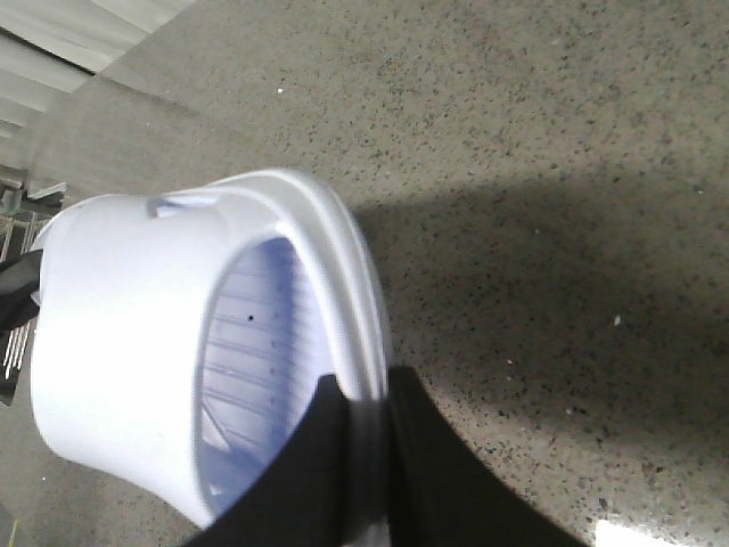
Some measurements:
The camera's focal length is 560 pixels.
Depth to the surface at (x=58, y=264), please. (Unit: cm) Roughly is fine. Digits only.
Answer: 14
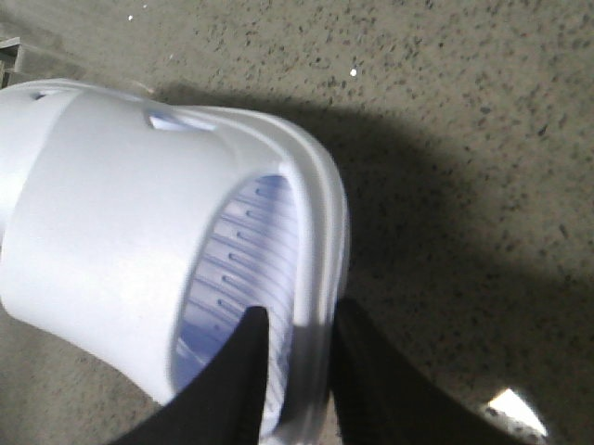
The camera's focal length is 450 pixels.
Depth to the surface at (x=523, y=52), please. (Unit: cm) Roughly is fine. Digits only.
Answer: 15
